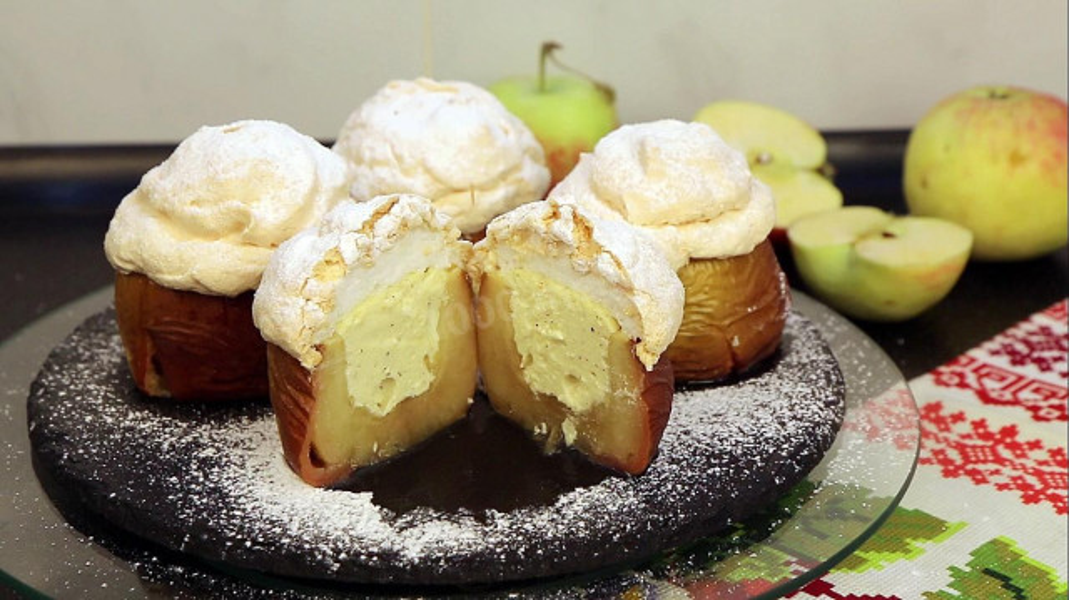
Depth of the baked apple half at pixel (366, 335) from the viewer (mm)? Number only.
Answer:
593
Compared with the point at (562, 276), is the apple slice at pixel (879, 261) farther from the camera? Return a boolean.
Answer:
true
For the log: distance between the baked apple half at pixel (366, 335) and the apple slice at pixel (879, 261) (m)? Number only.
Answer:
0.254
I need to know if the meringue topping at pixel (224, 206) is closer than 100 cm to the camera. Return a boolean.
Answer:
true
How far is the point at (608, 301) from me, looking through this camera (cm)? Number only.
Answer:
58.6
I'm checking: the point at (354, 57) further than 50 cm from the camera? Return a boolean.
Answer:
true
